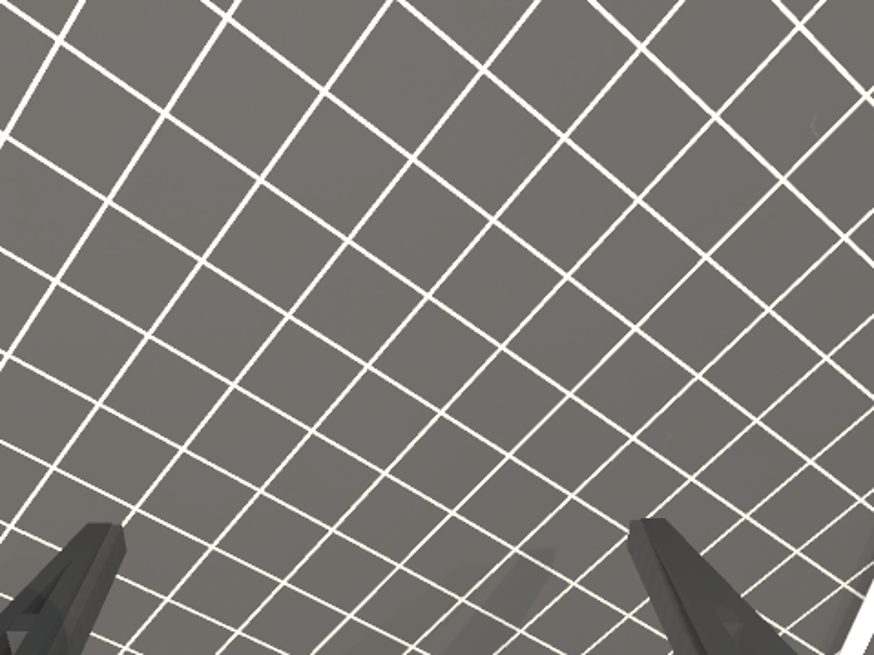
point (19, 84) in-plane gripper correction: 0.05 m to the left and 0.07 m up
